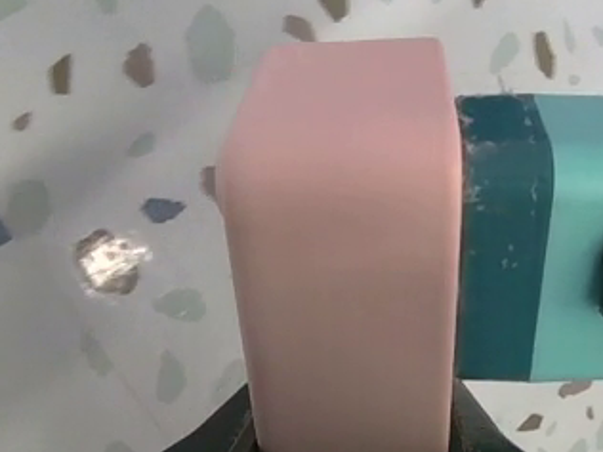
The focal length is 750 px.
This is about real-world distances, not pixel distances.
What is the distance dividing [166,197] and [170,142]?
15mm

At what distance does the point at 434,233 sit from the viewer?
81mm

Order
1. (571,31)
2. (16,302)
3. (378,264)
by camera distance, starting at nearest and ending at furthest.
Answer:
1. (378,264)
2. (16,302)
3. (571,31)

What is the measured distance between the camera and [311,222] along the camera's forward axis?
3.23 inches

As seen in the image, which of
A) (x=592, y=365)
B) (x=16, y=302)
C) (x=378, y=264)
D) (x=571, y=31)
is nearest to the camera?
(x=378, y=264)

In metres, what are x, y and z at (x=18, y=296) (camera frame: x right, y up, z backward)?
(-0.067, -0.017, -0.187)

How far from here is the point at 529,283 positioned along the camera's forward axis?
101mm

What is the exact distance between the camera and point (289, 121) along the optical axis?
0.083m

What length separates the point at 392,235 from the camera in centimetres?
8.2

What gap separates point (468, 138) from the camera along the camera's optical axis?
0.098 m

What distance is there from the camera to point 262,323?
0.089 m

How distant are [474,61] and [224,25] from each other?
10.9cm

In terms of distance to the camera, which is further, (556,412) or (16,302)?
(556,412)

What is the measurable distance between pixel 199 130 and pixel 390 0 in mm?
86

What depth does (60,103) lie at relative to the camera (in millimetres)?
191

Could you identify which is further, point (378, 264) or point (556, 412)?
point (556, 412)

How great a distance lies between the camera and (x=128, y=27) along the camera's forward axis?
200 mm

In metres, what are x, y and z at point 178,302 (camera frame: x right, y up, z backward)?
(-0.033, -0.021, -0.212)

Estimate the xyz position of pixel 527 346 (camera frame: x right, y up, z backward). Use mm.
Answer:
(34, -18, -107)

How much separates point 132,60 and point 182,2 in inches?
0.87

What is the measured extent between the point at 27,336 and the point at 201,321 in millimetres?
47

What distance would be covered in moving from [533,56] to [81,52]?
7.39 inches

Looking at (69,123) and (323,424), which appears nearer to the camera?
(323,424)
